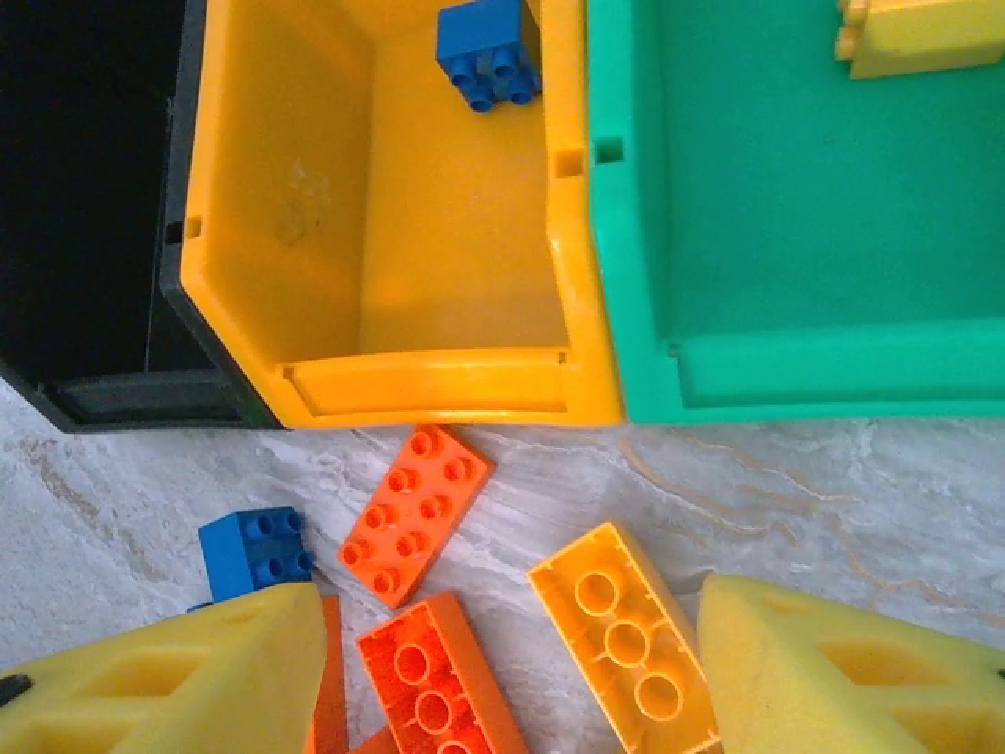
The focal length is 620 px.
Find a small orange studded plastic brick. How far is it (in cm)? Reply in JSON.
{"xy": [434, 479], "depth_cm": 21.8}
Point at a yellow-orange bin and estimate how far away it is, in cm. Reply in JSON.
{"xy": [388, 263], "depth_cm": 24.3}
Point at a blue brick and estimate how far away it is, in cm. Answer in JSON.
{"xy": [253, 549], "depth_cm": 22.1}
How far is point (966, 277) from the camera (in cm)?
17.2
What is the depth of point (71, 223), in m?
0.259
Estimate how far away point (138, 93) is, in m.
0.288
